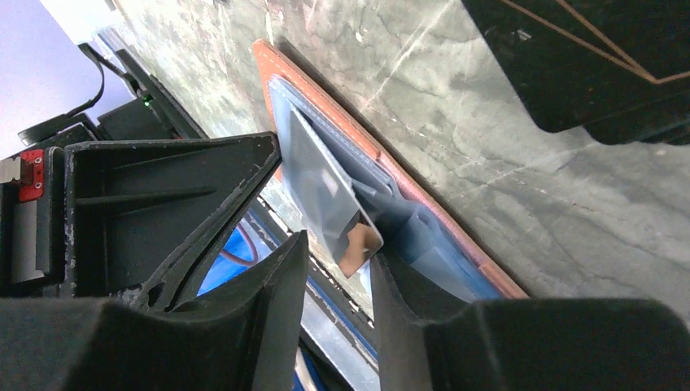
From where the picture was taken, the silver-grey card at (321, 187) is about 13.5 cm away.
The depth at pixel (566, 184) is 6.8 cm.
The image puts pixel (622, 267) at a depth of 6.9 cm.
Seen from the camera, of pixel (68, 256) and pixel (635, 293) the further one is pixel (68, 256).
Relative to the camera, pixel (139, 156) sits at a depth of 14.7 cm.
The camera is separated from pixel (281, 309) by 9.9 cm.
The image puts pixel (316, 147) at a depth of 12.1 cm.
